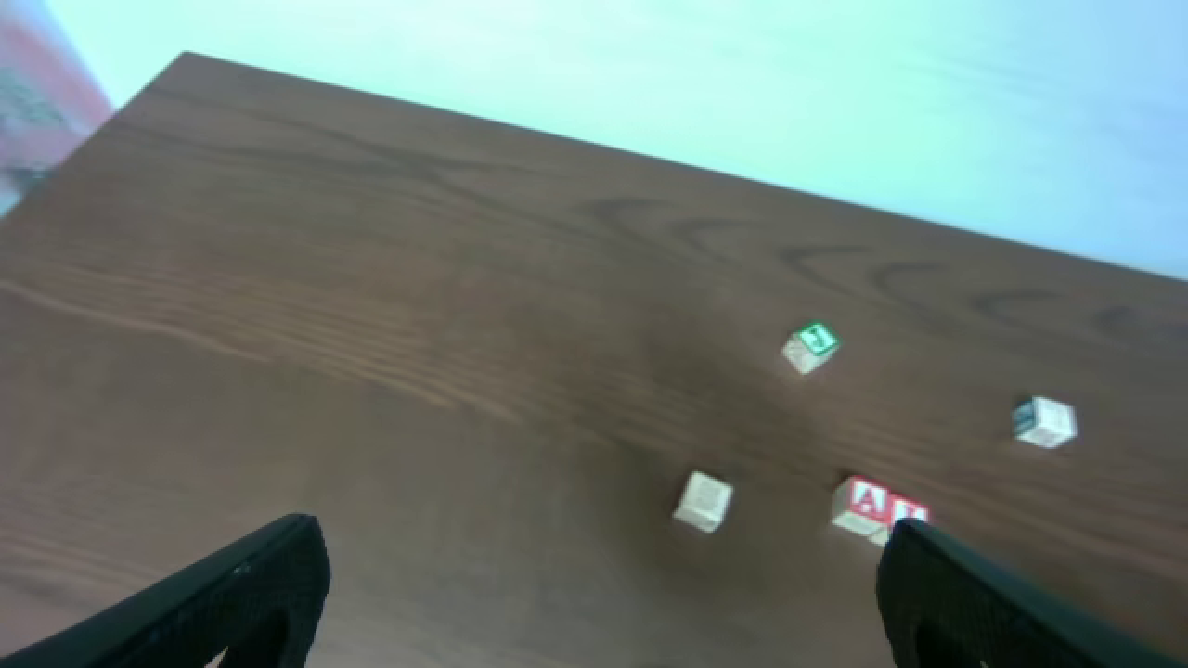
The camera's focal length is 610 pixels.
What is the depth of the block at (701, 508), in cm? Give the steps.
Actual size: about 3.6 cm
Opposite edges: (694, 525), (714, 479)
Size in the image = sqrt((714 - 694)^2 + (525 - 479)^2) = 50 px
Depth = focal length * actual size / size in the image = 610 * 3.6 / 50 = 43.9 cm
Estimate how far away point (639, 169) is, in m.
0.663
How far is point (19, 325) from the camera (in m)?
0.485
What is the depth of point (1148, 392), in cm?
56.7
